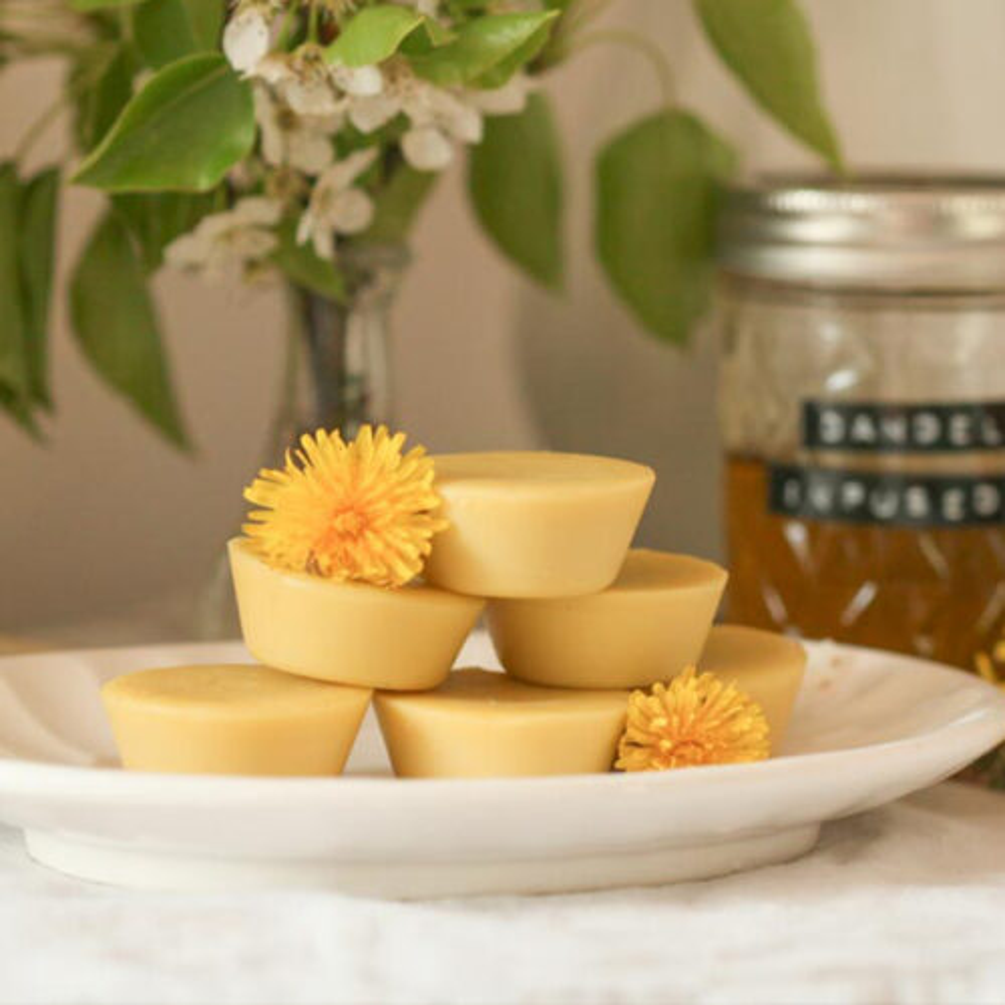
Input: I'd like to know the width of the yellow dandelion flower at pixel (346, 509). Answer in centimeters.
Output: 3.4 cm
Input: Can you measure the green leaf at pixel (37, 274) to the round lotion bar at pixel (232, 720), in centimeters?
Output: 21.1 cm
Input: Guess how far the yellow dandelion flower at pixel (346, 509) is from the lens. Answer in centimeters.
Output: 53.4 cm
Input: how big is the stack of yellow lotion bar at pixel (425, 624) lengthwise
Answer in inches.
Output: 5.0 in
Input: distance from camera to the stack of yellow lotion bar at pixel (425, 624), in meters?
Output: 0.539 m
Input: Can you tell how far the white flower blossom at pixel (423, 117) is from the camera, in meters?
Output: 0.644 m
